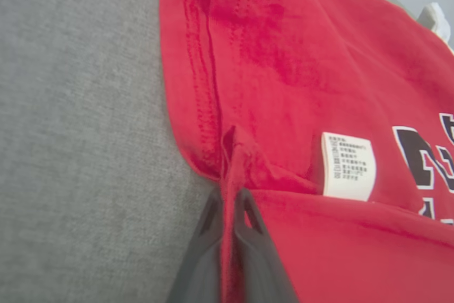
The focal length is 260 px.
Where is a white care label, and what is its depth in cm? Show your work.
Pixel: (349, 162)
Opposite edges: (348, 136), (348, 198)
Size in the image = 198 - 136 = 62 px
Physical size ≈ 3.1 cm
Distance = focal length × physical size / size in the image = 260 × 3.1 / 62 = 13.0 cm
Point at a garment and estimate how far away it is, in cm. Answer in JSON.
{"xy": [310, 75], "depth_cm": 13.4}
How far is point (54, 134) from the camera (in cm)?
8.2
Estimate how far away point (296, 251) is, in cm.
11.1
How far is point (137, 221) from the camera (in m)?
0.088
